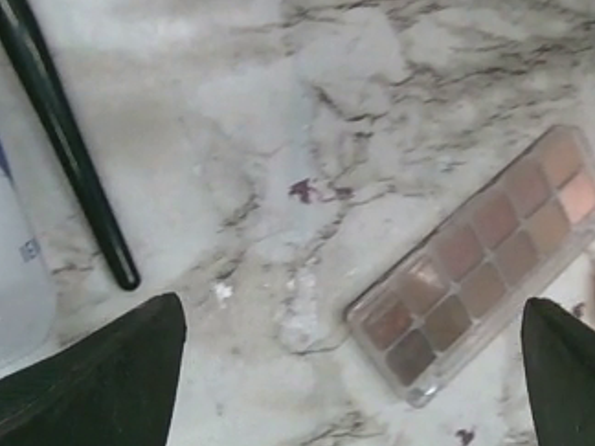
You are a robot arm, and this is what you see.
depth order the surface at (54, 103) vs the surface at (403, 101) - farther ... the surface at (403, 101)
camera-to-surface at (417, 391) distance ... 29.2 centimeters
the surface at (494, 272) depth from viewpoint ... 29.7 centimeters
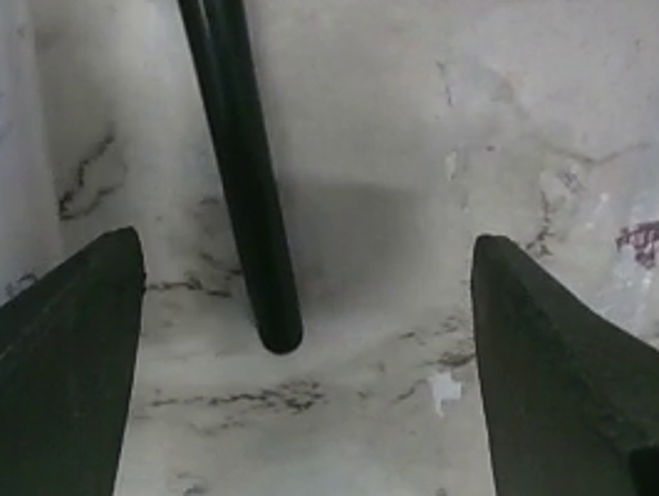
camera-to-surface at (459, 420) distance ... 19.0 centimeters
the surface at (73, 363) depth from viewpoint ... 11.3 centimeters
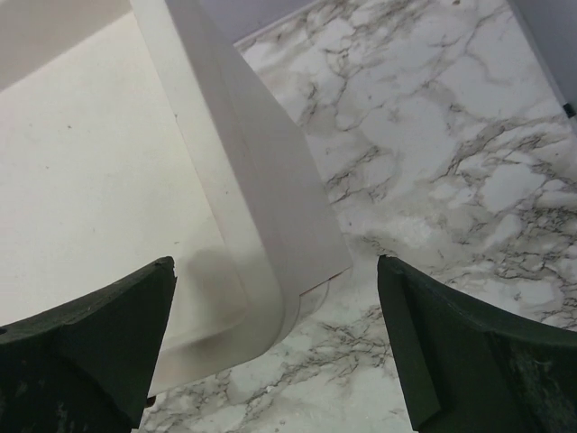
camera-to-surface at (494, 130) distance ... 34.9 centimeters
the surface at (73, 47) depth from viewpoint ... 17.6 centimeters
